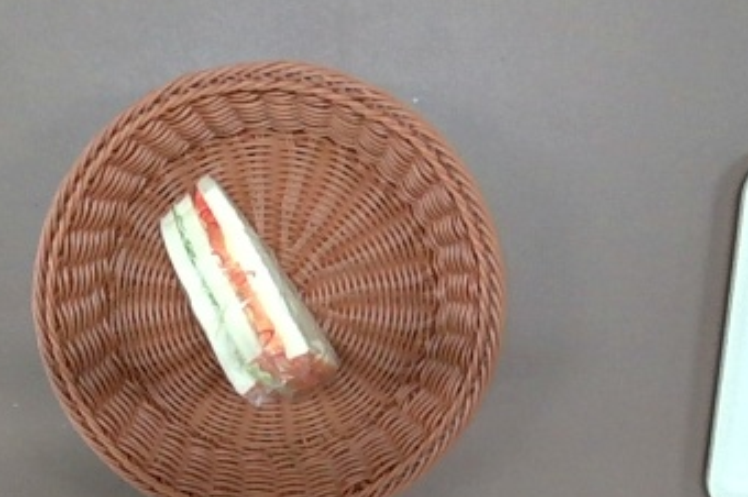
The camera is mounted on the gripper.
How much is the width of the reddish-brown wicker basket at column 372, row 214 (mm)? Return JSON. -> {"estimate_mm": 290}
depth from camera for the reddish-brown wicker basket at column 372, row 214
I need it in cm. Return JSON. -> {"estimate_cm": 56}
